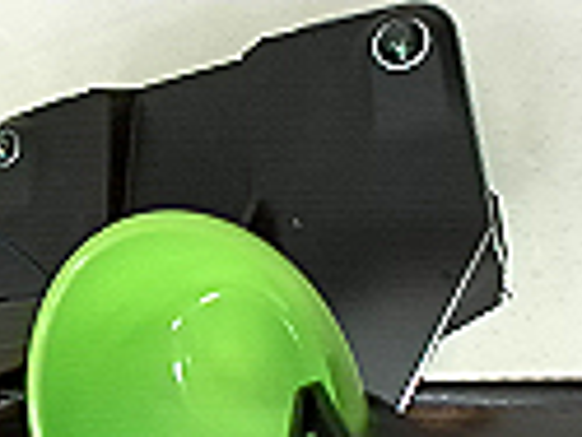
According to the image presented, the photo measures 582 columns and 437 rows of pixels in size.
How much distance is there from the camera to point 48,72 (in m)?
0.92

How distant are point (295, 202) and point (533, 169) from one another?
38.4 centimetres

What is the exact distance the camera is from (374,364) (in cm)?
38.3

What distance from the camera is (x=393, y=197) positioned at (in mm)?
410

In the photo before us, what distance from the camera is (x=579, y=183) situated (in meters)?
0.60

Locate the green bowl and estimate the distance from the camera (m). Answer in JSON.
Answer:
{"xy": [188, 332], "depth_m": 0.168}

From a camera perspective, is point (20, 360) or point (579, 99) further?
point (579, 99)

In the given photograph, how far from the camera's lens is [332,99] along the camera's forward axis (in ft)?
1.45

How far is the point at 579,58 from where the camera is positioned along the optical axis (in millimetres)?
578

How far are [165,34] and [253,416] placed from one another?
85.0 cm

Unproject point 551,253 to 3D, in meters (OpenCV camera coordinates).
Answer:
(0.375, 0.051, 0.627)

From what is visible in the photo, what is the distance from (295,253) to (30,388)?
299mm

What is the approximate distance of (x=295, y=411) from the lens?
0.408 feet

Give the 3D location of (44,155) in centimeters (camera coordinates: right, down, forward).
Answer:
(-34.2, -8.7, 56.5)

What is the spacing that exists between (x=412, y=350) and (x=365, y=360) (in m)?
0.04

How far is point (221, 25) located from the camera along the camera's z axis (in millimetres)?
807

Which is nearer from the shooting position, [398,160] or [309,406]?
[309,406]

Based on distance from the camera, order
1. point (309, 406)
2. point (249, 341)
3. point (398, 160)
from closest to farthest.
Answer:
point (309, 406)
point (249, 341)
point (398, 160)
